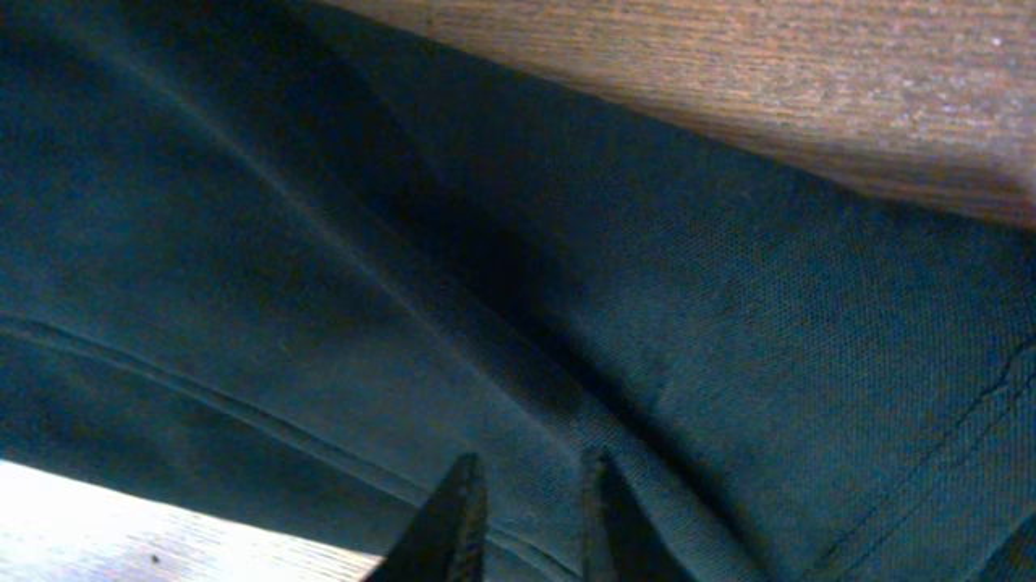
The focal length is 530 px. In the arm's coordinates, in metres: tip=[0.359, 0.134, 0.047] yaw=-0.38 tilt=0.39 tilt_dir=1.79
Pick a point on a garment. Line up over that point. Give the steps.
Garment: at (376, 264)
Going straight down, the gripper lands at: (548, 410)
Gap right in the picture ≈ -0.046 m
Gap up in the picture ≈ 0.037 m
Picture right, in the arm's axes = (cos(yaw), sin(yaw)) = (cos(-0.38), sin(-0.38)) = (0.929, -0.371)
Picture up, in the arm's axes = (-sin(yaw), cos(yaw)) = (0.371, 0.929)
Move = gap right × picture right + gap up × picture up = -0.046 × (0.929, -0.371) + 0.037 × (0.371, 0.929) = (-0.029, 0.051) m
New position = tip + move = (0.359, 0.134) + (-0.029, 0.051) = (0.330, 0.185) m
Distance to move = √((-0.029)² + 0.051²) = 0.059 m
Lined up before moving (within 0.02 m)? 0.059 ≥ 0.02, so no
